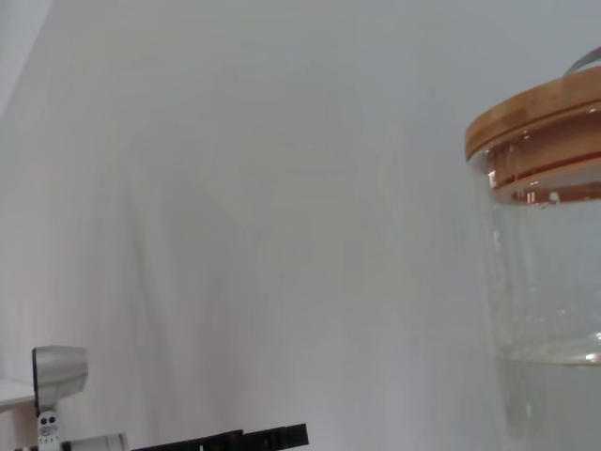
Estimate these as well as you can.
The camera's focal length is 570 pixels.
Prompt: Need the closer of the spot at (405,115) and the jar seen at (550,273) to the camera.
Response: jar seen at (550,273)

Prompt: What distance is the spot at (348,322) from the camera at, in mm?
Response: 435

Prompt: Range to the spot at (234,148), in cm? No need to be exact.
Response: 54

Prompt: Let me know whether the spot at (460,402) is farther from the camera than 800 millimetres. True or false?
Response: False

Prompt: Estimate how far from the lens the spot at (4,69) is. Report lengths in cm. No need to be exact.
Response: 107

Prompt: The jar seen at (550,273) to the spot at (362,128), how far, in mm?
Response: 185

